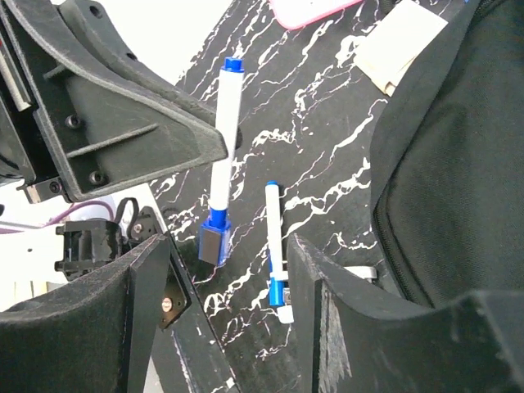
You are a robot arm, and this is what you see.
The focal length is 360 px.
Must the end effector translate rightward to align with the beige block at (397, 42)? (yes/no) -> yes
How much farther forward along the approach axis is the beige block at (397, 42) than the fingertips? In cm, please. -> around 26.9 centimetres
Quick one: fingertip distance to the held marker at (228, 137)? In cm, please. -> around 4.6 centimetres
